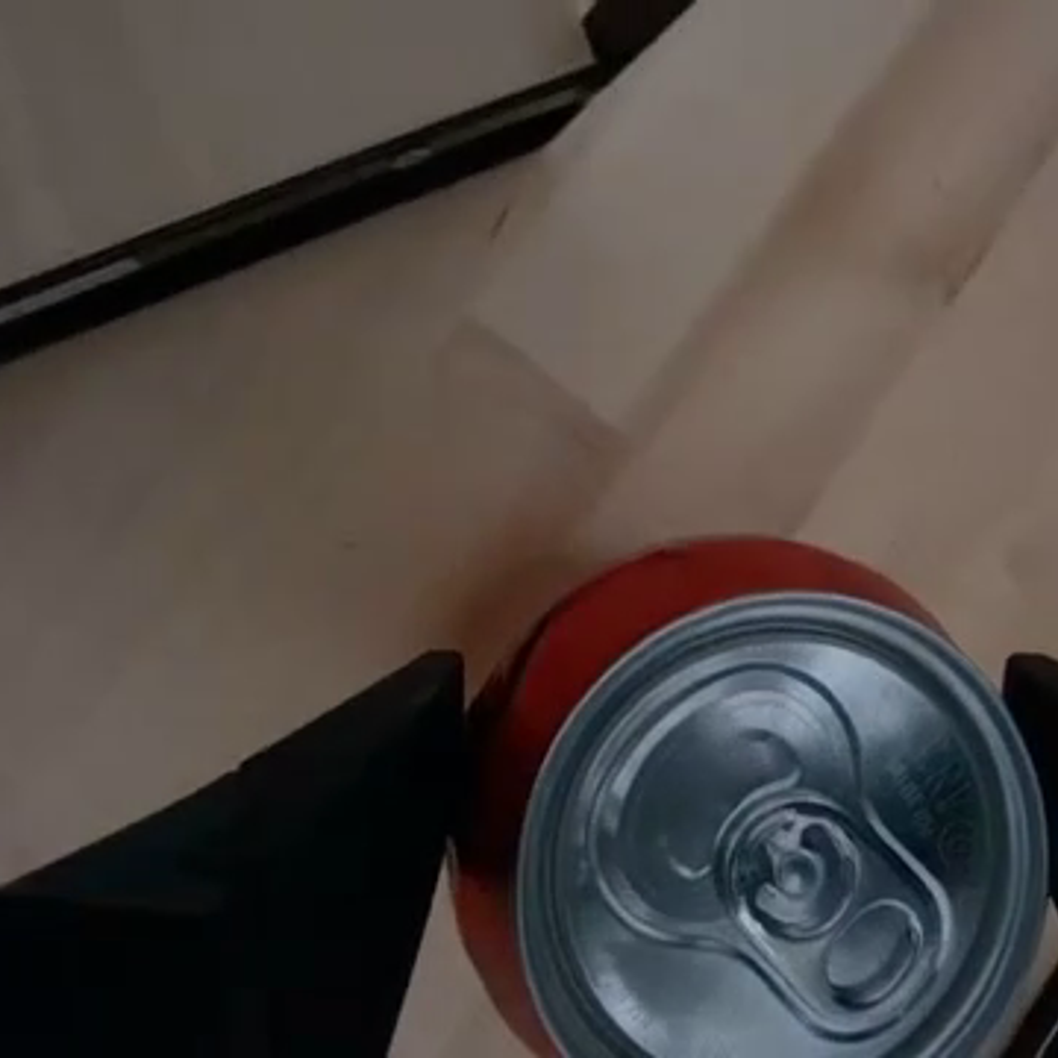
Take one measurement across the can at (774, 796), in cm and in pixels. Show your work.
Physical span: about 5.8 cm
Edge pixels: (467, 799), (1038, 794)
Span in the image = sqrt((1038 - 467)^2 + (799 - 794)^2) = 571 px
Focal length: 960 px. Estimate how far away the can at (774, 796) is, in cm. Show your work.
Depth = focal length * physical span / span in the image = 960 * 5.8 / 571 = 9.8 cm
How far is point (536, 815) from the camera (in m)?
0.088
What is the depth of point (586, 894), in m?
0.090
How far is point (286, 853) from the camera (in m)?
0.064
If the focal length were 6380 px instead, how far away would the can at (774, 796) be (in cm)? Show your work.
Depth = focal length * physical span / span in the image = 6380 * 5.8 / 571 = 64.8 cm
